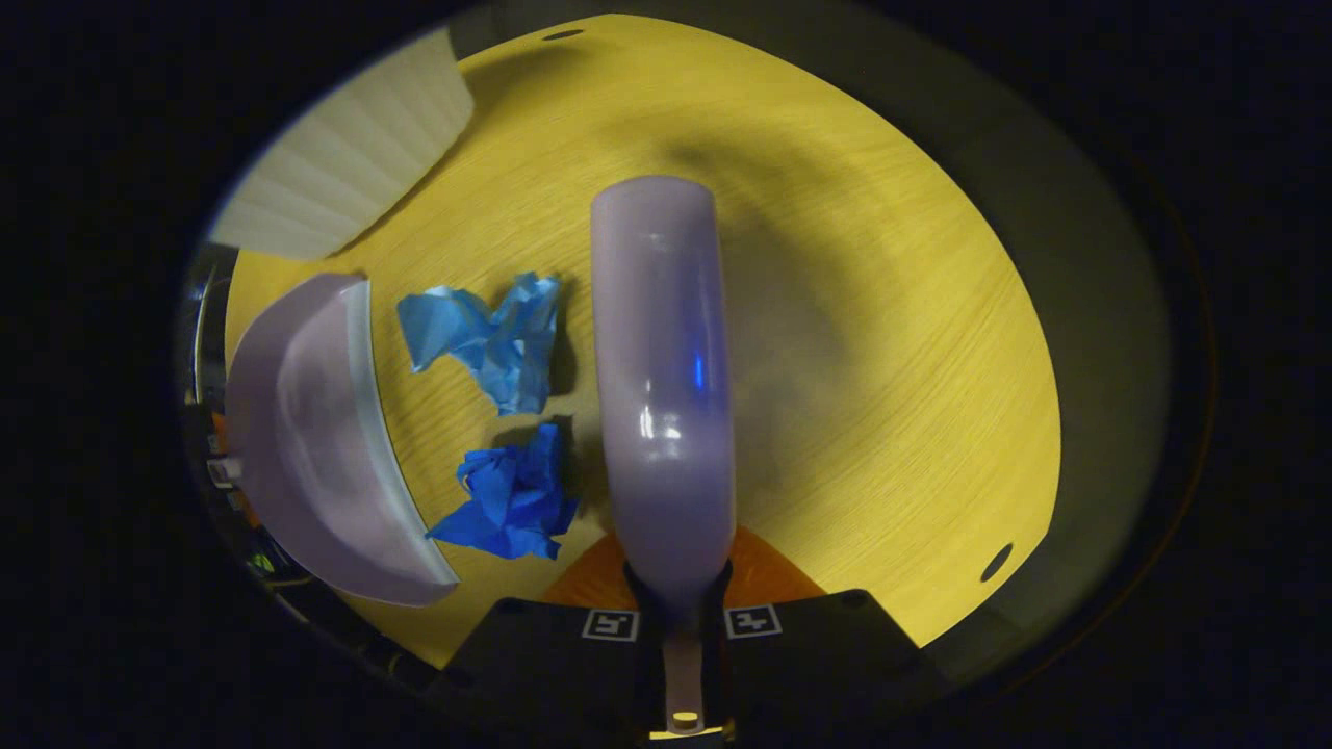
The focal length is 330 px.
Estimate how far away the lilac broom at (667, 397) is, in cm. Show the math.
Real size ≈ 3.7 cm
Edges: (600, 403), (730, 392)
Apparent size = √((730 − 600)² + (403 − 392)²) = 130 px
Depth = focal length × real size / apparent size = 330 × 3.7 / 130 = 9.4 cm
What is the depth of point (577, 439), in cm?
13.7
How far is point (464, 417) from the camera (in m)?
0.13
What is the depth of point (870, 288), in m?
0.14
